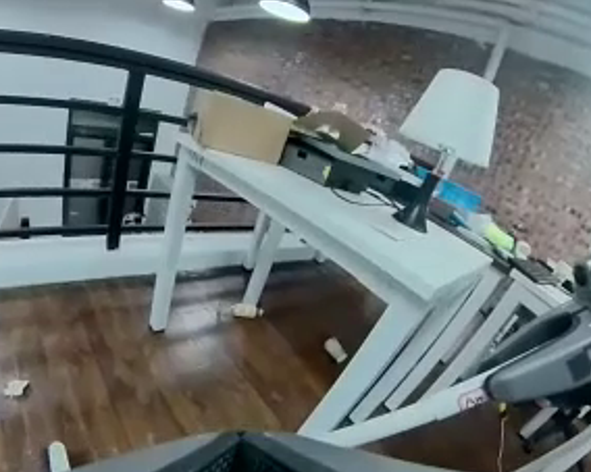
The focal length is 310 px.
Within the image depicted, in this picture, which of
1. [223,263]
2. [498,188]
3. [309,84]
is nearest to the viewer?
[223,263]

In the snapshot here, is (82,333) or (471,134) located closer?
(471,134)

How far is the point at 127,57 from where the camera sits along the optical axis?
1.010m

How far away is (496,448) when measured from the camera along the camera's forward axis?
1.251m

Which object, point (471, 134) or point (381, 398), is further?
point (381, 398)

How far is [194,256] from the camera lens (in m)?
1.633

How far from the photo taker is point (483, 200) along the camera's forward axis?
2.972 meters

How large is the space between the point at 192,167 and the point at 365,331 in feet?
4.386

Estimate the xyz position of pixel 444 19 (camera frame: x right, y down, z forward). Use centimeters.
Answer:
(165.5, -233.1, 306.0)

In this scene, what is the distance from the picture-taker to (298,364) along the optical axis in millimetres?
1288

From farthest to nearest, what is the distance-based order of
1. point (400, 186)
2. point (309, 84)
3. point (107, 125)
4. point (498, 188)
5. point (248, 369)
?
point (107, 125)
point (309, 84)
point (498, 188)
point (400, 186)
point (248, 369)

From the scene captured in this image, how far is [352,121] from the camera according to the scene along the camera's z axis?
0.799 m

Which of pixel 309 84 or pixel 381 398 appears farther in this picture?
pixel 309 84

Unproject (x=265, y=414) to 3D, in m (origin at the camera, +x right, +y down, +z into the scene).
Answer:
(-0.088, 0.621, 0.982)

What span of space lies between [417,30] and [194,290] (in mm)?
3719

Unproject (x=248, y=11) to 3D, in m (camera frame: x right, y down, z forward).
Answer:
(-0.670, -4.013, 5.057)

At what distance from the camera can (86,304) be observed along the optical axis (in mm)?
1086

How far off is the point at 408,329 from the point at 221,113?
2.060ft

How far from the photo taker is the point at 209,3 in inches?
220.92

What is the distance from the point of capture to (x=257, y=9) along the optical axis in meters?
4.897

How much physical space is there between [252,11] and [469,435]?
20.601 ft

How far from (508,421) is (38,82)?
7.188m

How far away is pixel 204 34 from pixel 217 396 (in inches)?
286.47
